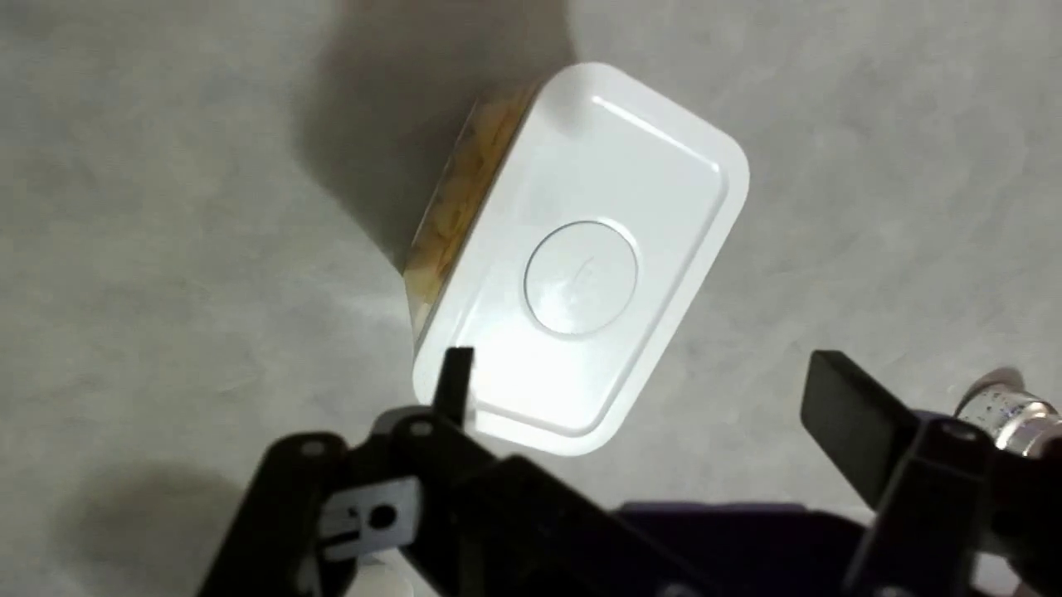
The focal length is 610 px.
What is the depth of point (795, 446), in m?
0.548
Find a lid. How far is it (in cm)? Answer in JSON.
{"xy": [614, 204], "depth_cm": 25.1}
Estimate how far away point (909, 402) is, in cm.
56.5
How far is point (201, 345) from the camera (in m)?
0.390
